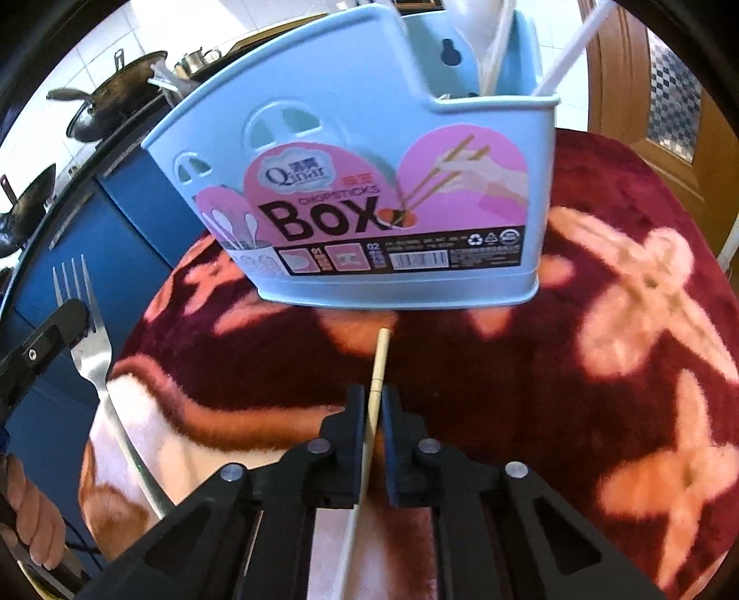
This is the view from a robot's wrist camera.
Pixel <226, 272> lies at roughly 234 mm from the camera.
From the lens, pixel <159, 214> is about 427 mm away.
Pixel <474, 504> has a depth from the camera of 55 mm.
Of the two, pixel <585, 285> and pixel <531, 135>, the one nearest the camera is pixel <531, 135>.
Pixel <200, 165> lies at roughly 99 mm from the camera.
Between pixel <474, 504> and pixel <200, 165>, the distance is 161 mm.
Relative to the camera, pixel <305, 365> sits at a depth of 145 mm.
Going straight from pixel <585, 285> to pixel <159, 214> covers 658 mm.
